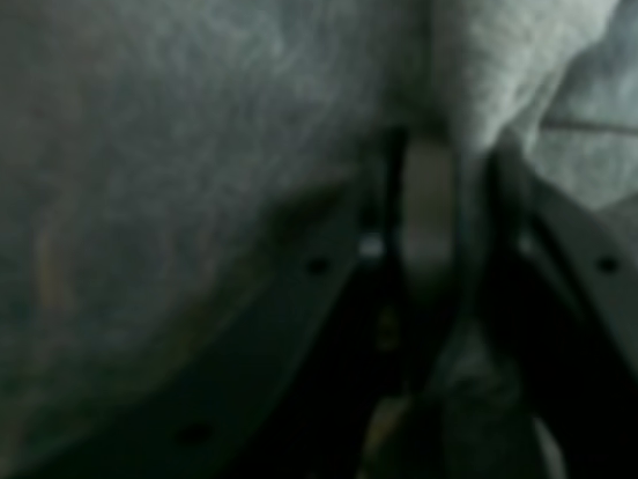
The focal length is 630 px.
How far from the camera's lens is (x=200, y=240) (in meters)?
0.13

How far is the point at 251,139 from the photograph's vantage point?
128 millimetres

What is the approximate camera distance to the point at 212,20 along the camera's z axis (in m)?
0.13

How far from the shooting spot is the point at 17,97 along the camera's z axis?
137mm

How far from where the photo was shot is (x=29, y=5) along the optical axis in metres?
0.14

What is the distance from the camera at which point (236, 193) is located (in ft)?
0.42

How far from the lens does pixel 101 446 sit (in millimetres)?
62

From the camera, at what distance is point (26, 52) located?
0.449ft

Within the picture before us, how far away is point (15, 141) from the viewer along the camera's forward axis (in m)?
0.14
